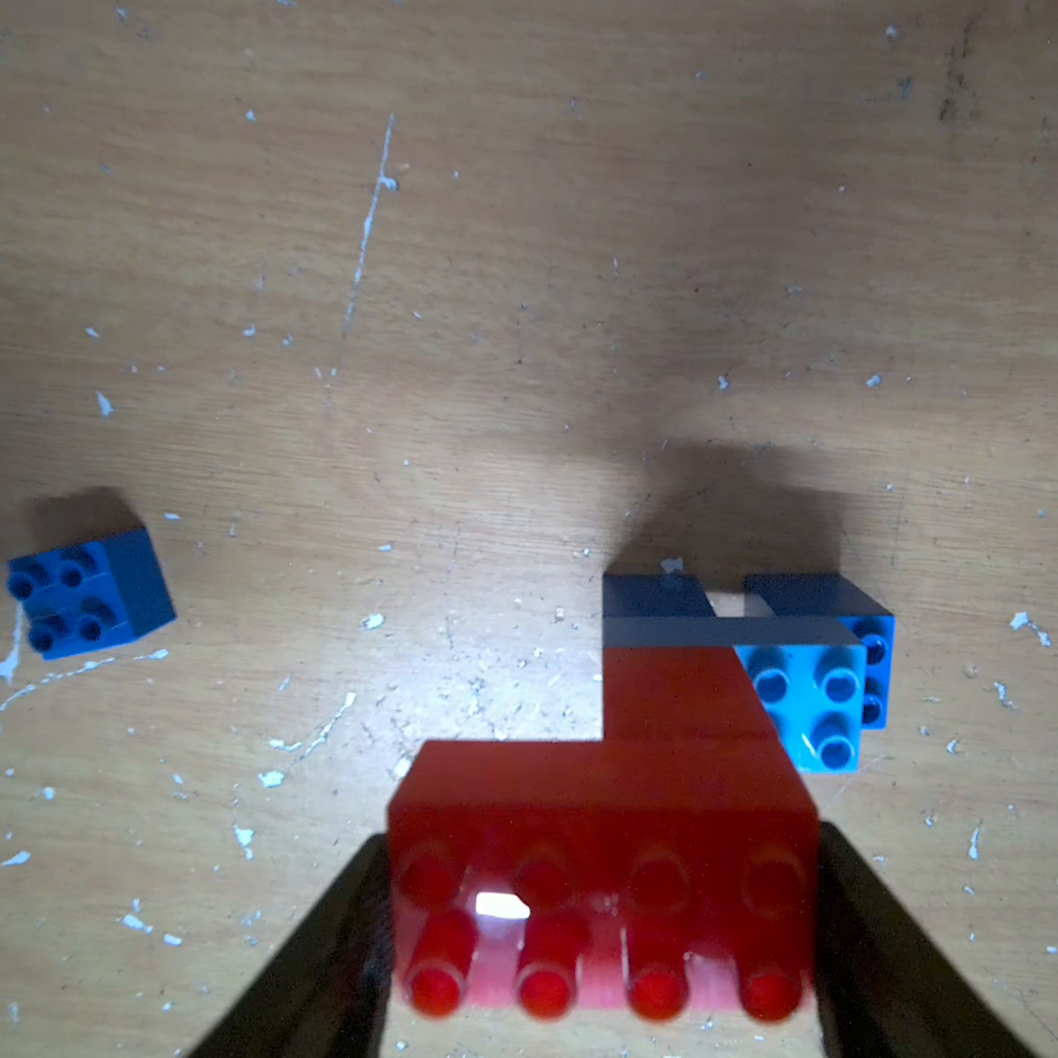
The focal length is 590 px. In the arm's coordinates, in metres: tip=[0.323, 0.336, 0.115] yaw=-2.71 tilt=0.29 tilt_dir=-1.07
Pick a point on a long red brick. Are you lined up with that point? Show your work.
Long red brick: pixel (604, 823)
Spot straight below the gripper: (585, 863)
Error right in the picture ≈ 0.003 m
Error up in the picture ≈ 0.016 m
Picture right, in the arm's axes = (cos(yaw), sin(yaw)) = (cos(-2.71), sin(-2.71)) = (-0.908, -0.418)
Picture up, in the arm's axes = (-sin(yaw), cos(yaw)) = (0.418, -0.908)
Move = error right · picture right + error up · picture up = 0.003 · (-0.908, -0.418) + 0.016 · (0.418, -0.908) = (0.004, -0.016) m
Goal = tip + move = (0.323, 0.336) + (0.004, -0.016) = (0.327, 0.320) m
Length of the move = √(0.004² + (-0.016)²) = 0.016 m
Lined up (within 0.02 m)? 0.016 < 0.02, so yes
